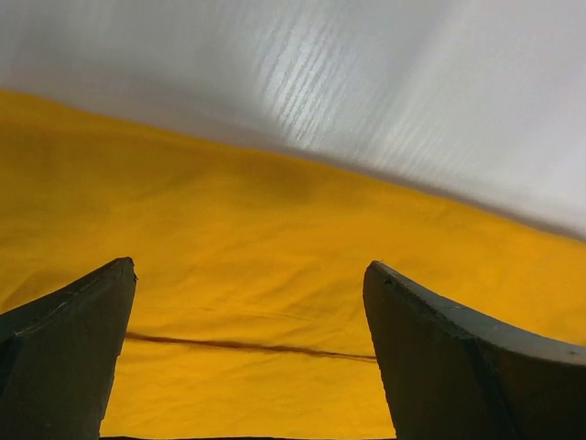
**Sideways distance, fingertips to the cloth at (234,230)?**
left by 0.2 inches

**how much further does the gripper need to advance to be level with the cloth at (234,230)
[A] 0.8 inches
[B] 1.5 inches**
[B]

